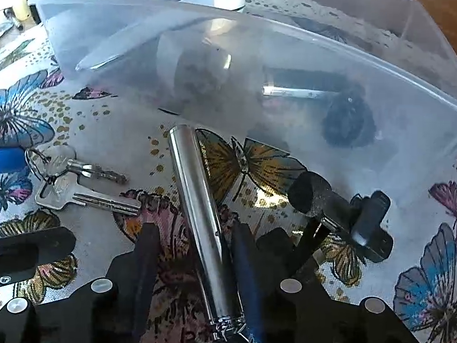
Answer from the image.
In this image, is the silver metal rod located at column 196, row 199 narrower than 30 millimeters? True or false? true
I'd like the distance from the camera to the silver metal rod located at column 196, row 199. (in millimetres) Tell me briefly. Estimated at 122 millimeters.
